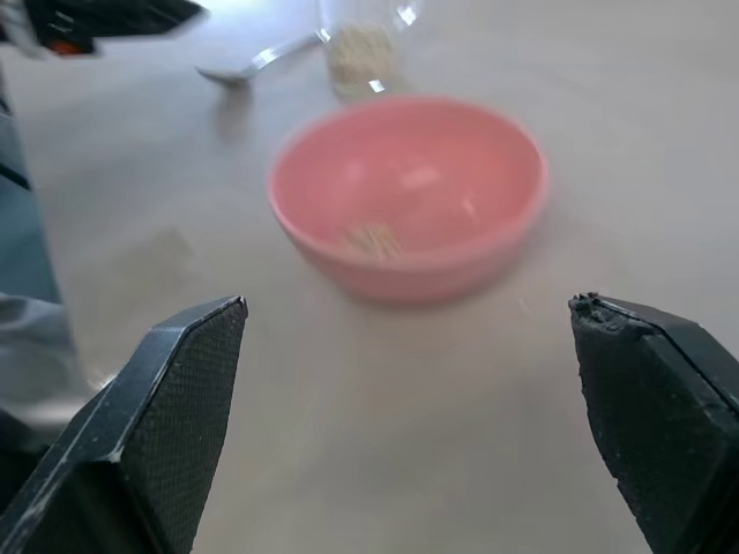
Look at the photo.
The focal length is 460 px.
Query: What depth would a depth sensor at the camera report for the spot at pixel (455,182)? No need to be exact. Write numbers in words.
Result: Twenty-seven centimetres
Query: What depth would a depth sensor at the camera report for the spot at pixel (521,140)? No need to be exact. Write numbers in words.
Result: Twenty-four centimetres
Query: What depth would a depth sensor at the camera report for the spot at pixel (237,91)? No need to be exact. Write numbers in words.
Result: Forty-three centimetres
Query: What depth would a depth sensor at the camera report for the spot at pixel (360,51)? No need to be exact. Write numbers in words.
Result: Thirty-eight centimetres
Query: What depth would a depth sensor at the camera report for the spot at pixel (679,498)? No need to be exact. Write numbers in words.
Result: Six centimetres
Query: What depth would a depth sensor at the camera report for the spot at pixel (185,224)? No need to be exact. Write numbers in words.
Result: Thirty-one centimetres
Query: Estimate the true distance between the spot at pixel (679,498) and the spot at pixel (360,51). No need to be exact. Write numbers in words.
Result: Thirty-nine centimetres
